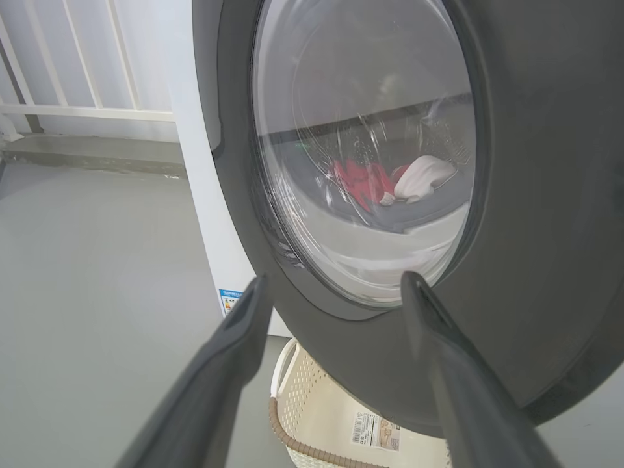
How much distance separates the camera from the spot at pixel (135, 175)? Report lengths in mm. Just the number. 1215
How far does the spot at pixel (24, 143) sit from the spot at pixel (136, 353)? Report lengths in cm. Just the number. 114.8
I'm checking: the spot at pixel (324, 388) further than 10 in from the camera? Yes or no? yes
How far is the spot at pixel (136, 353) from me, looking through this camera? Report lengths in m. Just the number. 0.604
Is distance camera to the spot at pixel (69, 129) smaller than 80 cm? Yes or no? no
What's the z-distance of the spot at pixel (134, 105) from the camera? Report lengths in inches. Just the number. 45.9
